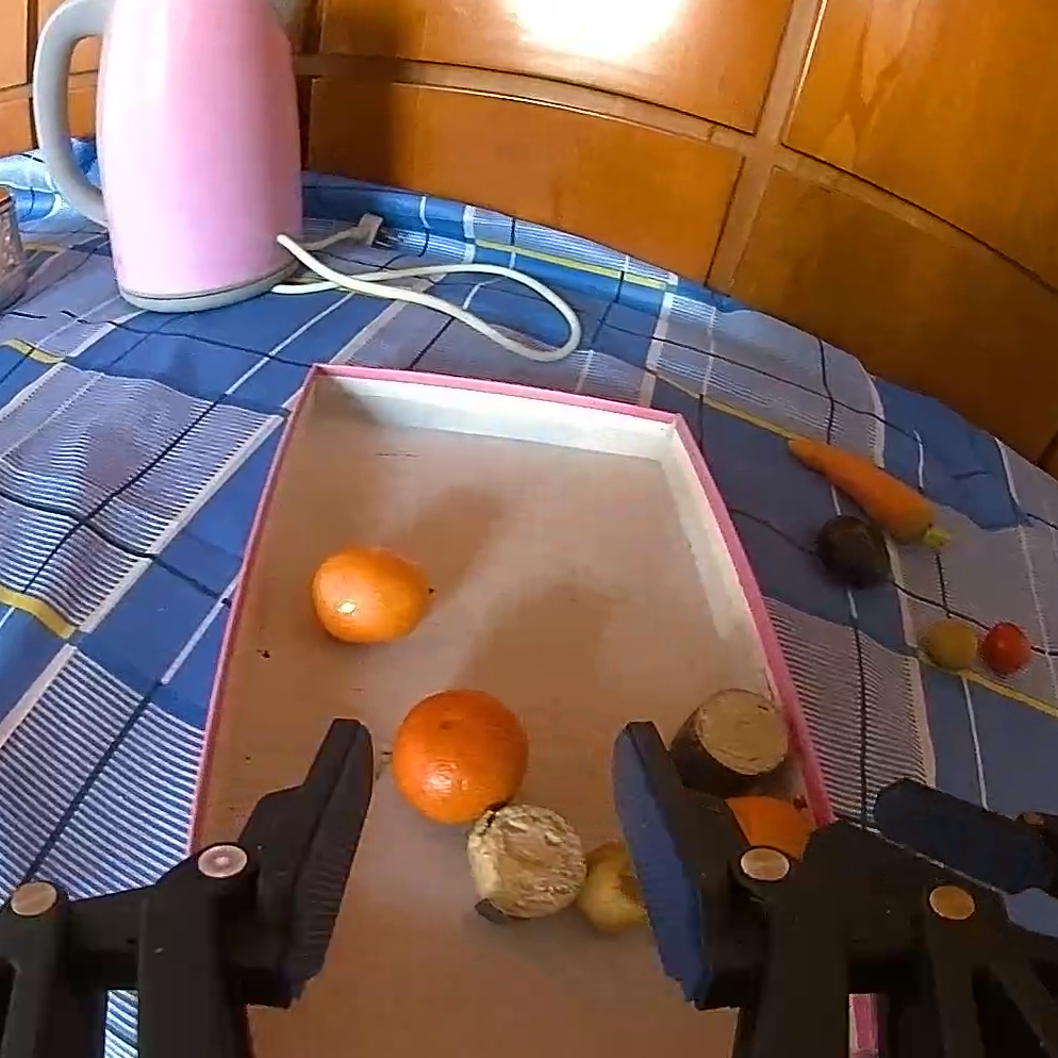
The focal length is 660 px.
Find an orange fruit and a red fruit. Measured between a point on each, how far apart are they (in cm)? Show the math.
Orange fruit: pixel (462, 751), depth ≈ 16.9 cm
Red fruit: pixel (1006, 650), depth ≈ 27.3 cm
Difference in the image plane ≈ 29.0 cm
Depth difference = 27.3 - 16.9 = 10.4 cm
Total distance = √(difference in the image plane² + depth difference²) = √(29.0² + 10.4²) = 30.8 cm
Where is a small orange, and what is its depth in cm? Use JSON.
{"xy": [775, 824], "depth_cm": 17.1}
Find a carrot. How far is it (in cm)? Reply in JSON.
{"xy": [894, 507], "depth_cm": 33.3}
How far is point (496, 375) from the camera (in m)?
0.369
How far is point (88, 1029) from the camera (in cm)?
5.4
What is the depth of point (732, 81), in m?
0.364
